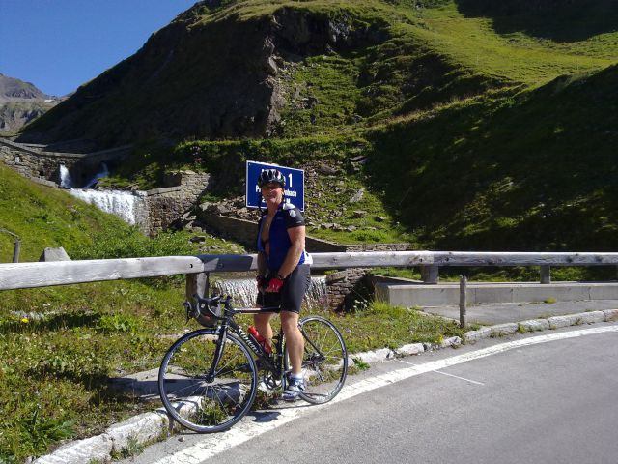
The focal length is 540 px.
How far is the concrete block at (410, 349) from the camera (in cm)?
688.7
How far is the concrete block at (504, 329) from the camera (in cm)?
824.2
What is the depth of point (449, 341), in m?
7.40
